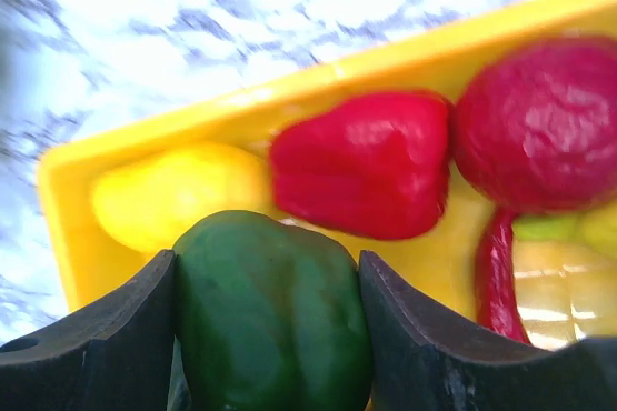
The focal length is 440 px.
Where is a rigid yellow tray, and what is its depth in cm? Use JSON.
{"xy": [575, 294], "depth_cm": 22.1}
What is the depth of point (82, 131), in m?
0.314
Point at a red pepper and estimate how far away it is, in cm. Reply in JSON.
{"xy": [360, 170], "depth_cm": 18.5}
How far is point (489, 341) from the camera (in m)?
0.073
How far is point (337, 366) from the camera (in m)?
0.111
